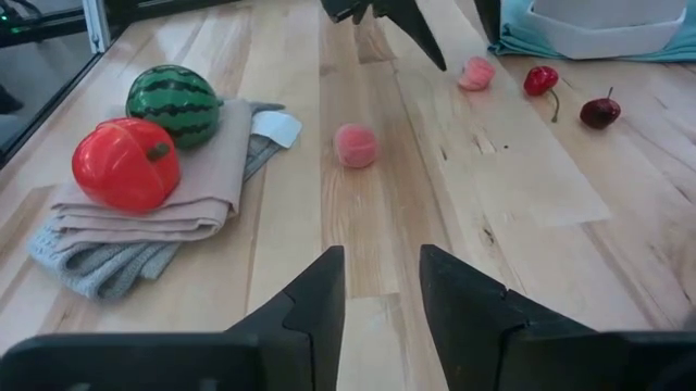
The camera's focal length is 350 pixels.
1. Nudging the red tomato at (x=126, y=173) sideways with fingers on its left side in the camera's view: toward the gripper or away from the gripper?
Toward the gripper.
2. From the viewpoint of someone looking out from the camera, is the cloth at (x=523, y=41) on their right or left?
Right.
3. Starting from the middle of the photo, should the arm slide right or left to avoid the white pot at (x=579, y=42)?
Left.
4. To slide the cloth at (x=523, y=41) toward the centre of the photo, which side of it should you push on, right or left?
Right.
5. If the gripper shifted slightly left, as seen from its camera, would its distance to the striped green melon become larger or smaller?
Smaller.
